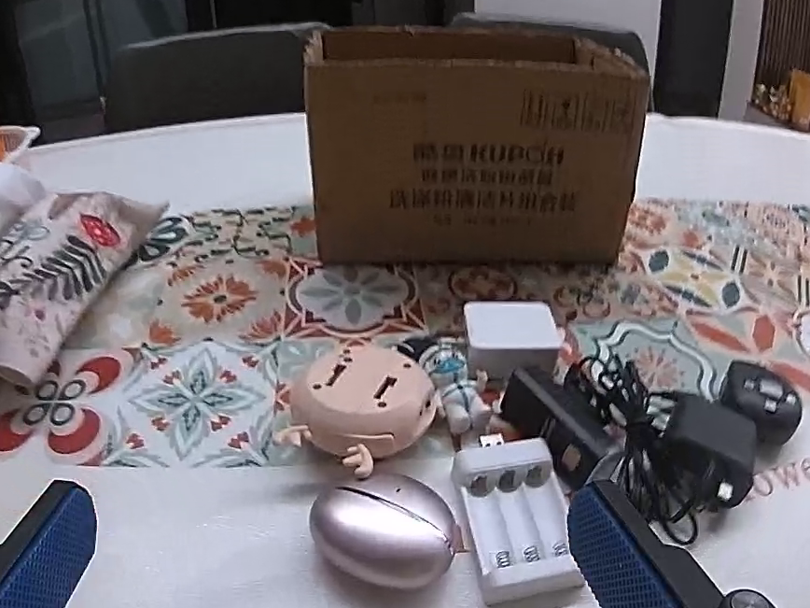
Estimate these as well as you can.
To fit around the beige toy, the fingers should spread 6 centimetres.
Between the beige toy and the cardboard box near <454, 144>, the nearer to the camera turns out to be the beige toy.
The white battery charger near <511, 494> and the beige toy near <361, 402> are 8 centimetres apart.
